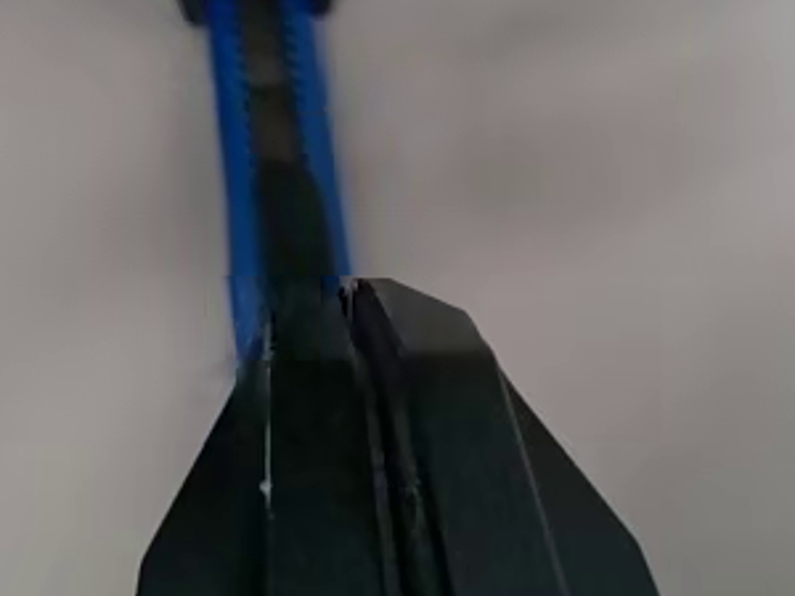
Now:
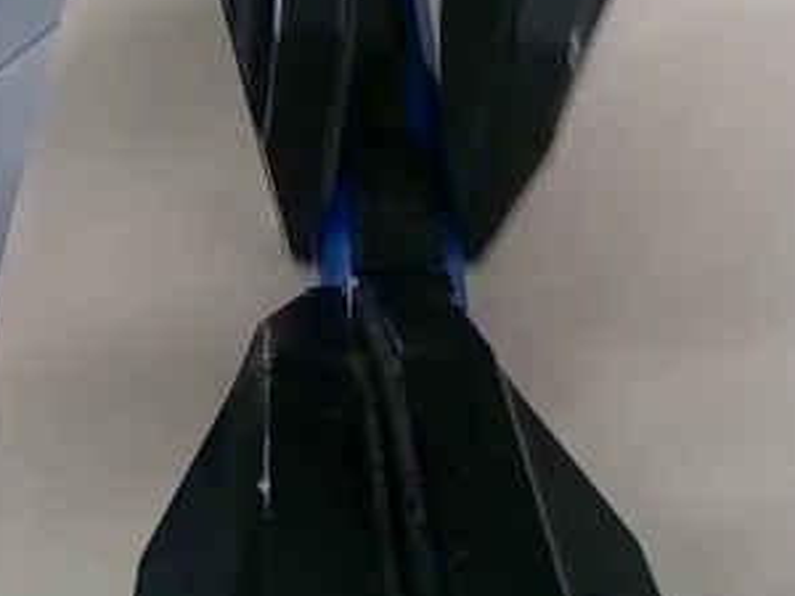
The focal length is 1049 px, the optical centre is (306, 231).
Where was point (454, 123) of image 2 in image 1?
out of view
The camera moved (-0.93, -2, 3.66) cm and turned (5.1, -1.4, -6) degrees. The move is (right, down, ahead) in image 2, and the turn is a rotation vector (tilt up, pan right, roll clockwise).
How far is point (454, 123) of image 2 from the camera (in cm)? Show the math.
Same point in image 1: out of view, so can't triangulate
Depth by eye ≈ 10.3 cm
